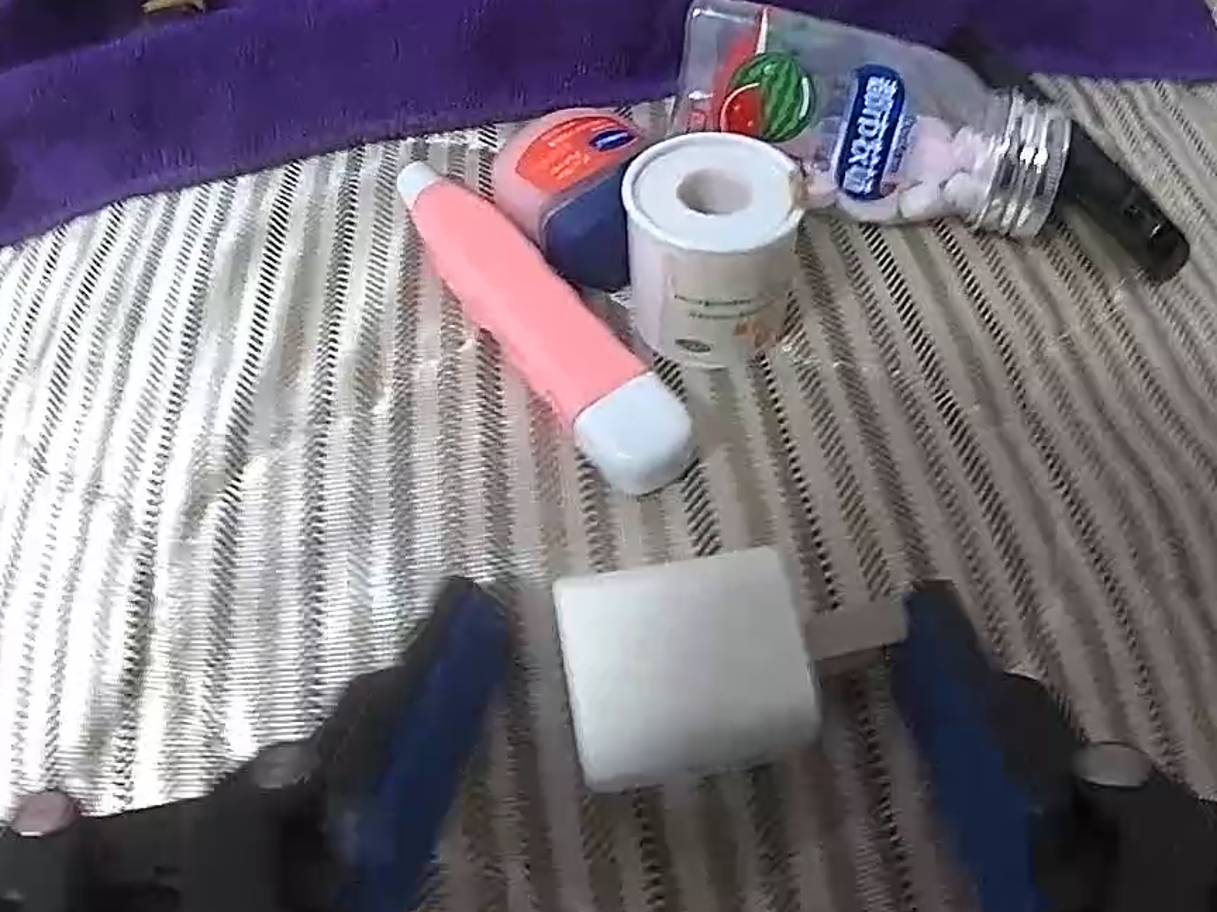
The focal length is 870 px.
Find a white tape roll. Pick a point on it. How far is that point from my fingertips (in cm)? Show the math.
Where the fingertips would meet: at (694, 599), depth ≈ 13.1 cm
White tape roll: at (712, 245), depth ≈ 13.3 cm
Forward = object depth − fingertip depth = 13.3 − 13.1 = 0.2 cm
Right of the fingertips ≈ 0.3 cm
Down from the fingertips ≈ -5.5 cm
Straight-line distance = √(forward² + right² + down²) = √(0.2² + 0.3² + (-5.5)²) = 5.5 cm
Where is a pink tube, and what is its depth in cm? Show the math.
Location: (543, 315)
Edges: (503, 358), (574, 290)
Span in the image = √((574 − 503)² + (358 − 290)²) = 98 px
True span ≈ 1.7 cm
Depth = focal length × true span / span in the image = 870 × 1.7 / 98 = 15.1 cm
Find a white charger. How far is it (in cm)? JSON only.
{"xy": [690, 688], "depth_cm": 9.8}
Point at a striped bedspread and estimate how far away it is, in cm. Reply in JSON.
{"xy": [7, 527], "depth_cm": 12.5}
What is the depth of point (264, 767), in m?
0.073
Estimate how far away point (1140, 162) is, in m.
0.203
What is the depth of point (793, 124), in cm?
16.6
